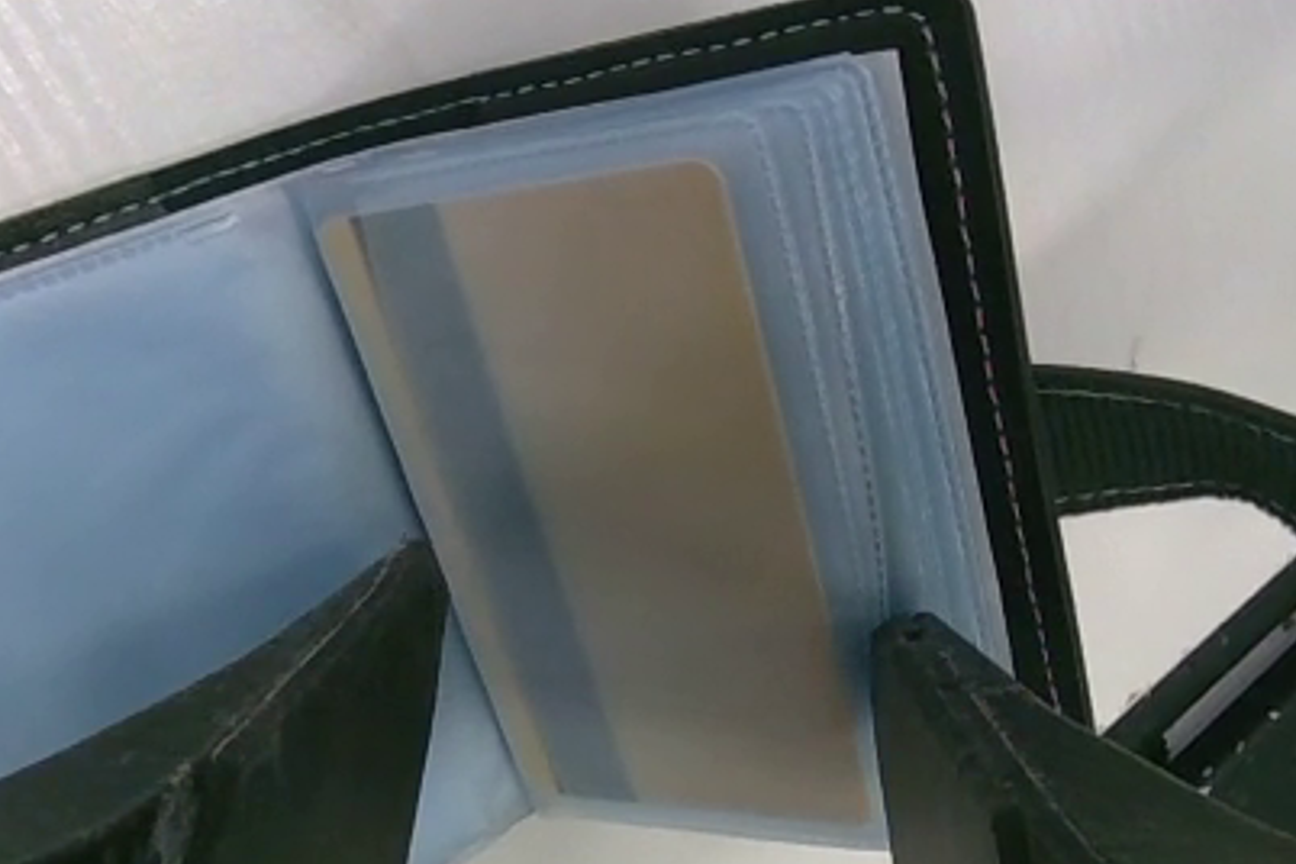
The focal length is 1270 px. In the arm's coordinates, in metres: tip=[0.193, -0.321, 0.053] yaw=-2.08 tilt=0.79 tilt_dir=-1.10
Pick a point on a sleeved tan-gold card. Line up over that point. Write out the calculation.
Sleeved tan-gold card: at (623, 485)
Going straight down, the gripper lands at: (632, 625)
Error right in the image: about -0.002 m
Error up in the image: about 0.018 m
Image right, in the arm's axes = (cos(yaw), sin(yaw)) = (cos(-2.08), sin(-2.08)) = (-0.487, -0.873)
Image up, in the arm's axes = (-sin(yaw), cos(yaw)) = (0.873, -0.487)
Move = error right * image right + error up * image up = -0.002 * (-0.487, -0.873) + 0.018 * (0.873, -0.487) = (0.017, -0.007) m
Target = tip + move = (0.193, -0.321) + (0.017, -0.007) = (0.210, -0.328) m
Distance to move = sqrt(0.017^2 + (-0.007)^2) = 0.018 m
Lined up to begin with (within 0.02 m)? 0.018 < 0.02, so yes
